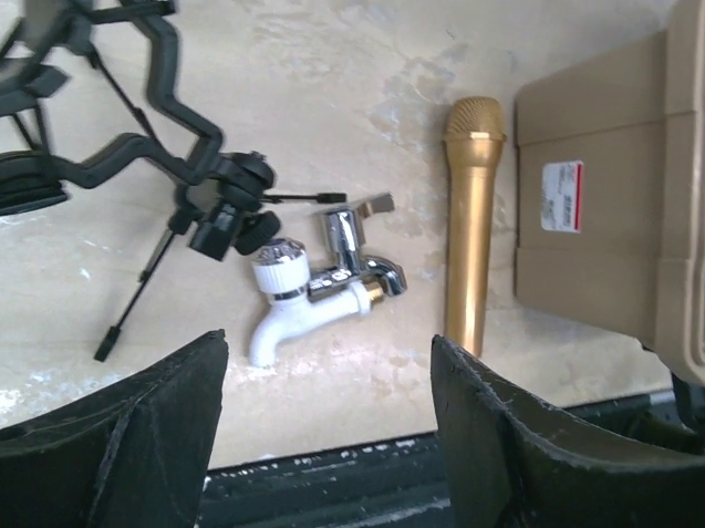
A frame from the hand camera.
**Question:** Suppose the gold microphone seen at (476, 137) gets bumped rightward in the photo. Does that move it toward the centre?
**Answer:** No.

**Question:** If a person looks straight into the lens, is the white tap seen at (297, 317) on their right side relative to the gold microphone seen at (476, 137)?
**Answer:** Yes.

**Question:** With y growing downward, would a filter keeping objects whose y is smaller than the y of the white tap seen at (297, 317) keep the gold microphone seen at (476, 137)?
**Answer:** Yes.

